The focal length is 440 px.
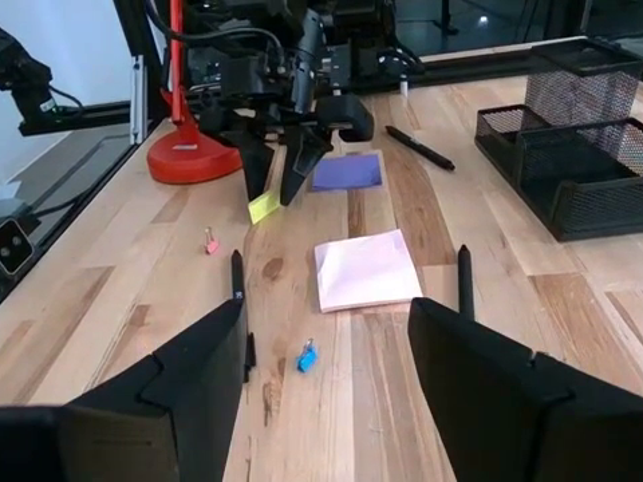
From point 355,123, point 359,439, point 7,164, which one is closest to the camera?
point 359,439

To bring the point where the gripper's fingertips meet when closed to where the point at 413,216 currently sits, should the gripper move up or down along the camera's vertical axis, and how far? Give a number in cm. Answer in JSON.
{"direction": "up", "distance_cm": 4.2}

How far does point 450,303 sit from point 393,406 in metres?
0.098

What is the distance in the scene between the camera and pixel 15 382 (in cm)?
30.2

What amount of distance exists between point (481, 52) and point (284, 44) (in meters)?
0.547

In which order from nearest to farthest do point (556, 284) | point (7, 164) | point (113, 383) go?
point (113, 383) < point (556, 284) < point (7, 164)

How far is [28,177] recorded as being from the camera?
2.498 metres

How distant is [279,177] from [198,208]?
0.336ft

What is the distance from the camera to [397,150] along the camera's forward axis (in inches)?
21.14

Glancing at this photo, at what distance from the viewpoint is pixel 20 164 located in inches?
101.81

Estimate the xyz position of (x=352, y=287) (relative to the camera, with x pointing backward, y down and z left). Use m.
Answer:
(-0.347, 0.037, -0.025)

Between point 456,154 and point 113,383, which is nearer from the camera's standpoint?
point 113,383

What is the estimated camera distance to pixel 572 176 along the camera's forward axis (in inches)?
17.22

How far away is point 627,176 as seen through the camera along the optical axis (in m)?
0.420

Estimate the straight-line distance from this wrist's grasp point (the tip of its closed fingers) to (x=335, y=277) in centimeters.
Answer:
24.8

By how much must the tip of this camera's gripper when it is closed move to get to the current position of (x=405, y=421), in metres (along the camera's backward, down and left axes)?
(-0.143, 0.086, -0.044)

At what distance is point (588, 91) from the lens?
43.2 cm

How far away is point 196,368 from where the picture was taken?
6.6cm

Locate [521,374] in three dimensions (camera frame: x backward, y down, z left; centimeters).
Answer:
(-6.8, 2.1, -3.1)

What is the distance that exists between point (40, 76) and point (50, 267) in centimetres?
50.1

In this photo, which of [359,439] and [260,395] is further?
[260,395]

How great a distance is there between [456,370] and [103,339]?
0.318 metres

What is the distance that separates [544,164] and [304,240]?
0.818ft

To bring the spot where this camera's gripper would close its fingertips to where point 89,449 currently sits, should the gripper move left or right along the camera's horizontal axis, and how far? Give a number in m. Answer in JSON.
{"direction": "left", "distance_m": 0.024}

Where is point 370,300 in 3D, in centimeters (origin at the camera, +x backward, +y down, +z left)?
(-33.2, 4.5, -3.7)

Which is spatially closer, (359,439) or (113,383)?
(113,383)

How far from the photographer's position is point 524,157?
0.434 meters
